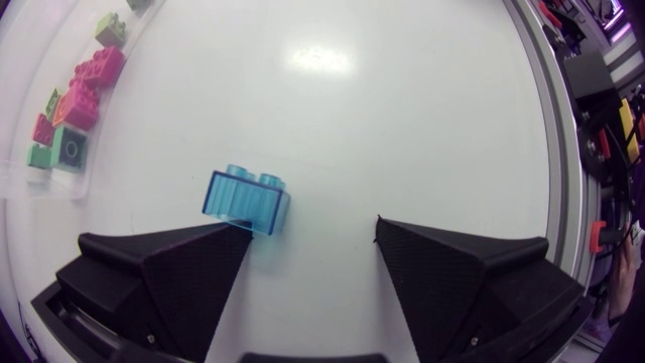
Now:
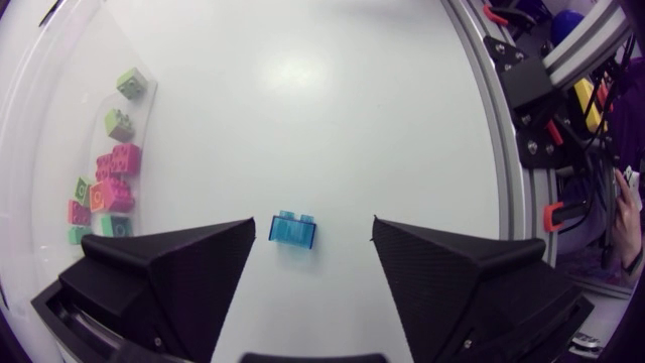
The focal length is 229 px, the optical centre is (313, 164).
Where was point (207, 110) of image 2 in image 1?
[213, 21]
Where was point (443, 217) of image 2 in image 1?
[498, 210]
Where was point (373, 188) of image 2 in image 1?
[420, 146]
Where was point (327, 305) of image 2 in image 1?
[320, 314]
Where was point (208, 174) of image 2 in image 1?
[190, 91]
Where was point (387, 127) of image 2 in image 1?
[442, 77]
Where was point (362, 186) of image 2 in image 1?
[406, 140]
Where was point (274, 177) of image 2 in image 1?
[280, 104]
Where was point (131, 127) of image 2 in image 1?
[124, 35]
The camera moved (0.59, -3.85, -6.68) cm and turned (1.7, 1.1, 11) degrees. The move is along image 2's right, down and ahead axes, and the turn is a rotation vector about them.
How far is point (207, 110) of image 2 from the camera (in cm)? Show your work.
In image 1: (213, 21)
Lens distortion: too large to triangulate
Depth ≈ 21.5 cm
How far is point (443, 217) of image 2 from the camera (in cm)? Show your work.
In image 1: (498, 210)
Lens distortion: too large to triangulate
Depth ≈ 18.2 cm
